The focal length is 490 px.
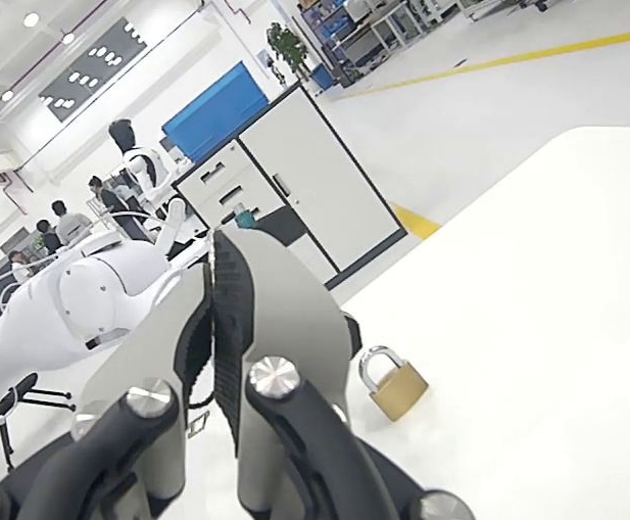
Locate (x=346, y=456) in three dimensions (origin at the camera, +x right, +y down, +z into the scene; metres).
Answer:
(0.005, 0.030, 0.079)

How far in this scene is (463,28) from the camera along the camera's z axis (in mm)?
5541

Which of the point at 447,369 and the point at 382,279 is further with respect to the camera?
the point at 382,279

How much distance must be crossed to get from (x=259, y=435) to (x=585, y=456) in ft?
0.96

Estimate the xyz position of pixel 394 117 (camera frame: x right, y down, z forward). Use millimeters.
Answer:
(684, -1223, 4465)

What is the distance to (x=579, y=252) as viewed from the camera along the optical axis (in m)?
0.47

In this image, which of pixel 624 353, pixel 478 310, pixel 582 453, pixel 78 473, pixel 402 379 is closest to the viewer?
pixel 78 473

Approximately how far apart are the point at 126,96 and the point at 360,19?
295.4 cm

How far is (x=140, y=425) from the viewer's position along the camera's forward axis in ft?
0.26

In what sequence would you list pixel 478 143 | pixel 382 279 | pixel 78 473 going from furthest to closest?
1. pixel 478 143
2. pixel 382 279
3. pixel 78 473

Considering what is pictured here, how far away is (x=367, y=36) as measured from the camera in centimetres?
621.0

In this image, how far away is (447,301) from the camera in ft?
1.73

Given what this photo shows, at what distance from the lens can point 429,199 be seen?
276.8cm

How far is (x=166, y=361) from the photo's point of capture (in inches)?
3.82

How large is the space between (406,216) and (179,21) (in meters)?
4.74

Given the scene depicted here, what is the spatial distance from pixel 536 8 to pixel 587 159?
4642mm

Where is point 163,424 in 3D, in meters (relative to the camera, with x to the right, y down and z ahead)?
(-0.025, 0.028, 0.081)

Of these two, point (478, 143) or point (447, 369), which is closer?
point (447, 369)

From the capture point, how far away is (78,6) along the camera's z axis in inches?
220.90

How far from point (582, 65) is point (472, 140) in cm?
63.7

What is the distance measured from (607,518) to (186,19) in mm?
6716

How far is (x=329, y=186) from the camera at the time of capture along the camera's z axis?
95.56 inches

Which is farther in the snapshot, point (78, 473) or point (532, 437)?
point (532, 437)
